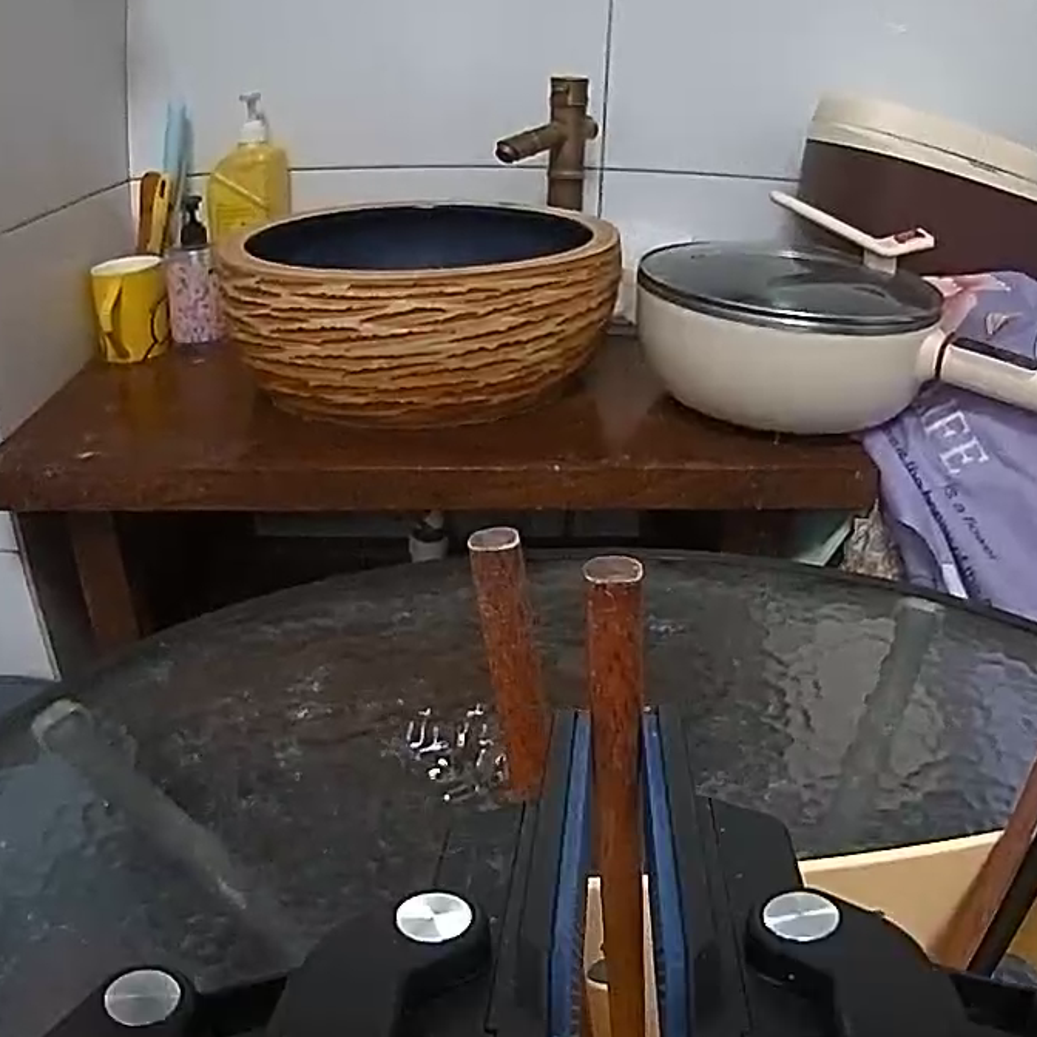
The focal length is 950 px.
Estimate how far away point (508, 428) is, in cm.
81.6
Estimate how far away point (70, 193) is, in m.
0.866
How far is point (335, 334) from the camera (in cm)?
72.7
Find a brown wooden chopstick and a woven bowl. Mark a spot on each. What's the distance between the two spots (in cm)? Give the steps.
Brown wooden chopstick: pixel (497, 562), depth ≈ 12.8 cm
Woven bowl: pixel (360, 312), depth ≈ 71.6 cm
Offset across the image ≈ 23.9 cm
Depth offset = 71.6 - 12.8 = 58.8 cm
Straight-line distance = √(offset across the image² + depth offset²) = √(23.9² + 58.8²) = 63.5 cm
